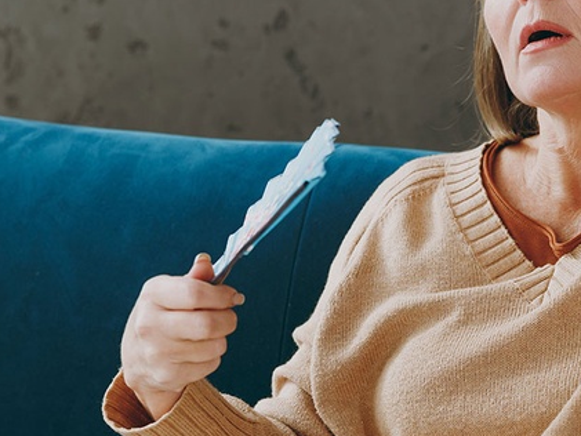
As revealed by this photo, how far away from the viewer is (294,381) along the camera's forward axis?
4.80ft

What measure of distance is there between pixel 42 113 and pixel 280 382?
128 cm

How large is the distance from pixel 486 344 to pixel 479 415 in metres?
0.07

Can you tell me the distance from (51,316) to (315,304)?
1.21ft

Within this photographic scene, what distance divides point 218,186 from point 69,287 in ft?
0.79

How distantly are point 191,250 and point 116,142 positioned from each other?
0.73 feet

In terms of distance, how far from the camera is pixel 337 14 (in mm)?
2415

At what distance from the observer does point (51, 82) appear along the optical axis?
2.62 meters

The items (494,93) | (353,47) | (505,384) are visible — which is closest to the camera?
(505,384)

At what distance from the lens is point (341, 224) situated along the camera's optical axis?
5.60 ft

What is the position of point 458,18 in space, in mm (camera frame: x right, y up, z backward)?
(288, 342, -2343)

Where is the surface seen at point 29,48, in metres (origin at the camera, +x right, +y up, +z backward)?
(-0.49, 0.32, -2.61)

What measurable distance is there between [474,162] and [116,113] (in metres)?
1.23

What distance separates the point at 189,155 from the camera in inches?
72.3

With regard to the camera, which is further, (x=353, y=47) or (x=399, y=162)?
(x=353, y=47)

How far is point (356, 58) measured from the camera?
2420mm

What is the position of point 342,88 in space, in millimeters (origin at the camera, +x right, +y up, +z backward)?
(93, 230, -2444)

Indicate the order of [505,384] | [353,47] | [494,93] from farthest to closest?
[353,47] → [494,93] → [505,384]

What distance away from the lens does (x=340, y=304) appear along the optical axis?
144 centimetres

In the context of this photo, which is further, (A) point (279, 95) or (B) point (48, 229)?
(A) point (279, 95)

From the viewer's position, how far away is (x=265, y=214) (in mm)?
1137

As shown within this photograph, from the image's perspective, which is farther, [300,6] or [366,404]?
[300,6]

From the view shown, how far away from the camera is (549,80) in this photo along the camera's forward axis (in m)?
1.33
